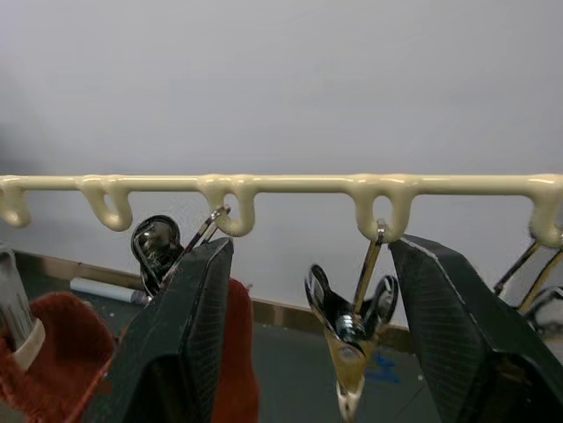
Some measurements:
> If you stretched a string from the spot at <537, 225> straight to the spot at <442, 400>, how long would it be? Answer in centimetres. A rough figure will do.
5
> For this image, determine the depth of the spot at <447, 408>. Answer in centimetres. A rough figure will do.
7
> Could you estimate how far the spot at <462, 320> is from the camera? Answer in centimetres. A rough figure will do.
6
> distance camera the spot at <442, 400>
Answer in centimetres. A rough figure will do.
7
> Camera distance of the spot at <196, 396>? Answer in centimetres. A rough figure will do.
6
